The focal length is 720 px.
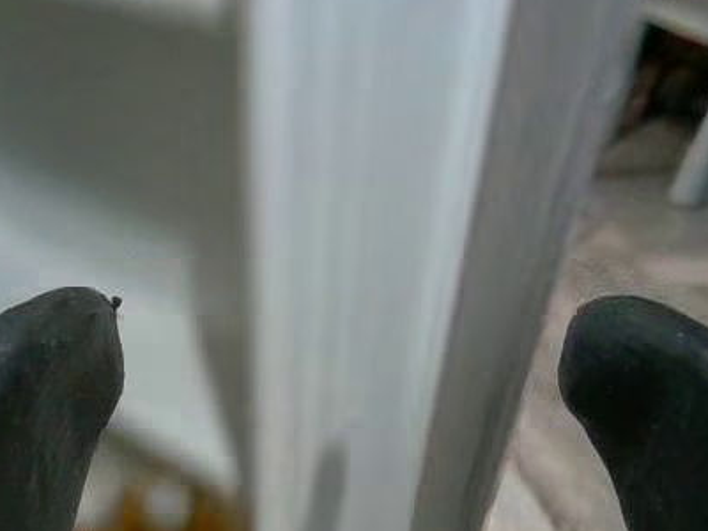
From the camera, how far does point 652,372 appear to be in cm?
8.6

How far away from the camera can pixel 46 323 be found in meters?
0.078

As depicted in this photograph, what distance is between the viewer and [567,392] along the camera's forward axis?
0.104 metres

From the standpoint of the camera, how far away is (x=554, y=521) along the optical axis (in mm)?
1093

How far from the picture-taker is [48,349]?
2.93 inches

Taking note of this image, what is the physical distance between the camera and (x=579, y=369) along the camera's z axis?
9.9 centimetres

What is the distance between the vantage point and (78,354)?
8.2 cm

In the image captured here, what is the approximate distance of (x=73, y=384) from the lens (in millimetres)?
81
